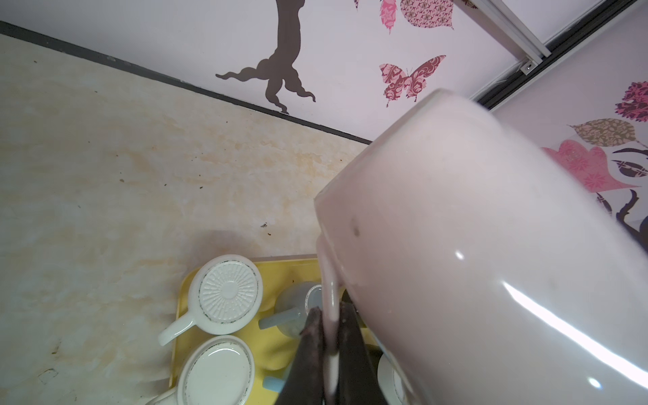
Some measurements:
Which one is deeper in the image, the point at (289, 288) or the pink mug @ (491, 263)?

Comparing the pink mug @ (491, 263) with the point at (289, 288), the object at greater depth is the point at (289, 288).

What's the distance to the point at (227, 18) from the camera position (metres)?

The distance from the camera to the point at (227, 18) is 0.449 metres.

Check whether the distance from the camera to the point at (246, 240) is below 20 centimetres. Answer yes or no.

No

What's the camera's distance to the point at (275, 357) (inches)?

Along the camera's viewing axis, the point at (275, 357) is 14.5 inches out.

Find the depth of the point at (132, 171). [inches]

Relative to the camera, the point at (132, 171) sits at a depth of 15.0 inches.

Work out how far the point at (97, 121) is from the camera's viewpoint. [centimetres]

The camera sees the point at (97, 121) at a depth of 38.8 centimetres.

